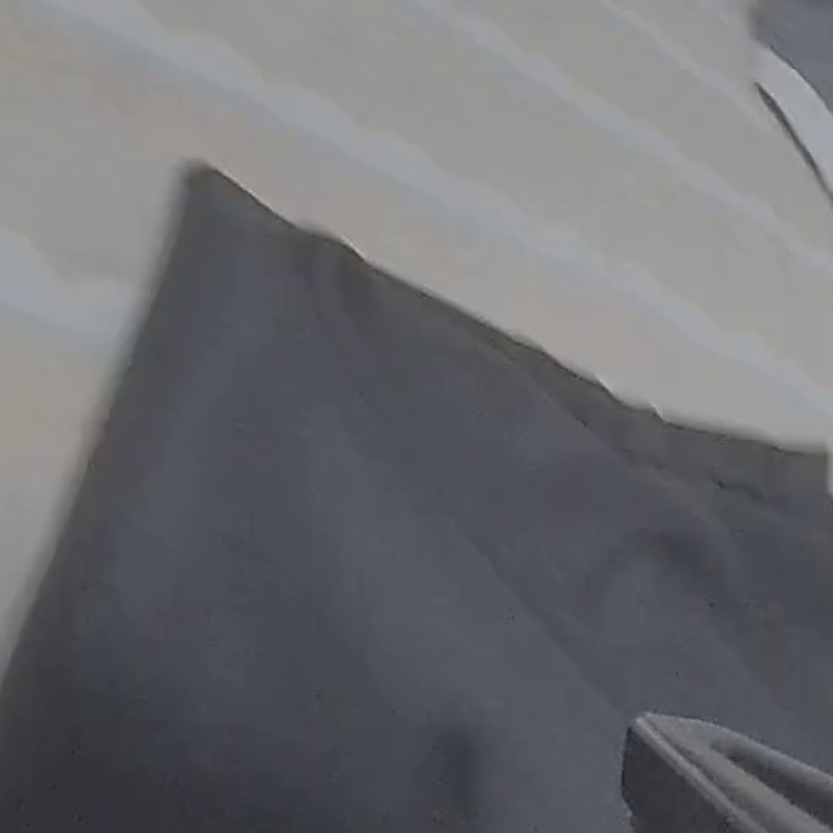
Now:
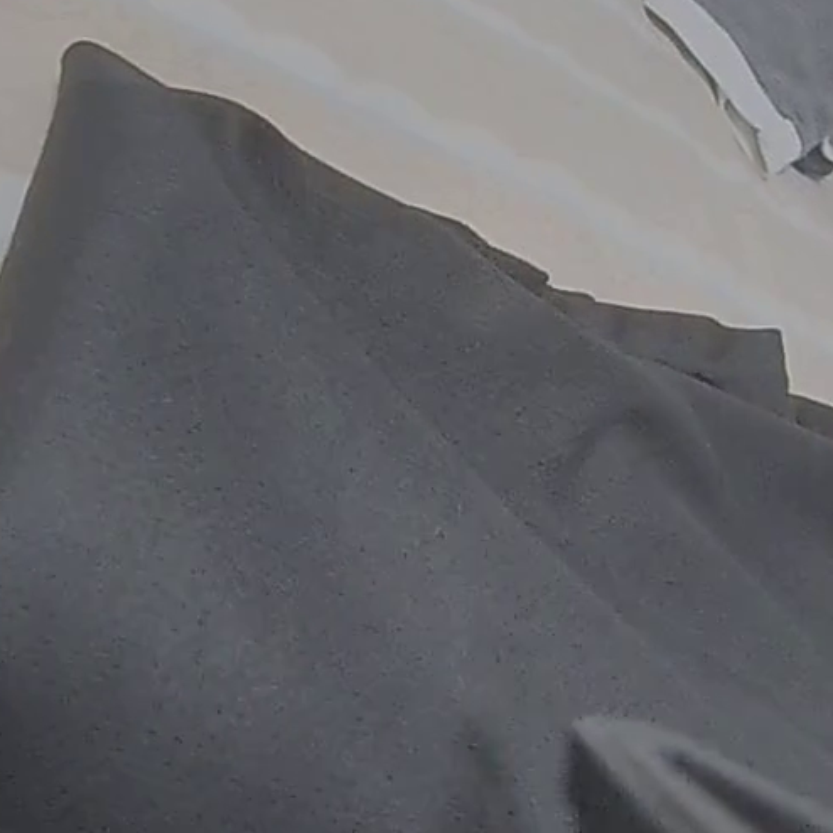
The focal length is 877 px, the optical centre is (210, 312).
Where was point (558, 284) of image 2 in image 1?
[623, 399]
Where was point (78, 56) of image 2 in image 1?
[193, 176]
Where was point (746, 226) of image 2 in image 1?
[827, 322]
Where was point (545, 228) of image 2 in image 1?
[619, 337]
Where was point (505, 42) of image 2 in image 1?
[605, 134]
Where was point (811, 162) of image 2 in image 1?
out of view
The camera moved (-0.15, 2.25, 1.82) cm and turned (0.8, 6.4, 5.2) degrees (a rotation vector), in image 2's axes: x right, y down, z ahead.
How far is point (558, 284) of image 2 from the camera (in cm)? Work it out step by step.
In image 1: (623, 399)
Lens distortion: too large to triangulate
Depth ≈ 21.4 cm
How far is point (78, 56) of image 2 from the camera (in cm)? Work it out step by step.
In image 1: (193, 176)
Lens distortion: small
Corrected for the turn = (193, 176) rotated by (-0.8, -6.4, -5.2) degrees = (83, 194)
Shift in y = 194 − 56 = 138 px
Pixels from centre = 194 − 312 = -118 px
Depth = (focal length × move down − pixels from centre × move ahead) ÷ shift = (877 × 2.25 − (-118) × 1.82) ÷ 138 = (1973.25 − (-214.76)) ÷ 138 = 2188.01 ÷ 138 = 15.9 cm
